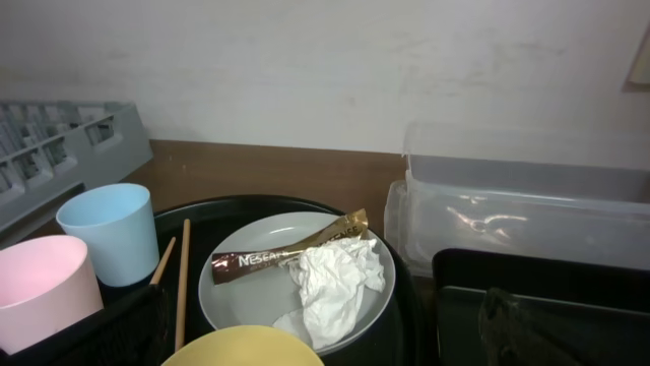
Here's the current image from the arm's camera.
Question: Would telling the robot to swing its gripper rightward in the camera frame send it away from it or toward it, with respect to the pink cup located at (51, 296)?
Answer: away from it

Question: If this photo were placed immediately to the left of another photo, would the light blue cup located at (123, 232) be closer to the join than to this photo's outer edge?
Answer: no

